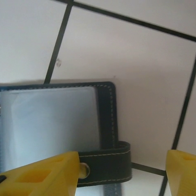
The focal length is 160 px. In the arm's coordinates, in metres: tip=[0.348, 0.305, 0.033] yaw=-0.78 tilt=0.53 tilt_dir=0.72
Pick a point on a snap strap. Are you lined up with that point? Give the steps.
Snap strap: pixel (107, 165)
Where the gripper would land: (122, 155)
Offset right in the image ≈ -0.010 m
Offset up in the image ≈ -0.006 m
Image right, in the arm's axes = (cos(yaw), sin(yaw)) = (cos(-0.78), sin(-0.78)) = (0.711, -0.703)
Image up, in the arm's axes = (-sin(yaw), cos(yaw)) = (0.703, 0.711)
Move = offset right × image right + offset up × image up = -0.010 × (0.711, -0.703) + (-0.006) × (0.703, 0.711) = (-0.011, 0.003) m
Goal = tip + move = (0.348, 0.305) + (-0.011, 0.003) = (0.337, 0.308) m
Distance to move = √((-0.011)² + 0.003²) = 0.011 m
Lined up (within 0.02 m)? 0.011 < 0.02, so yes
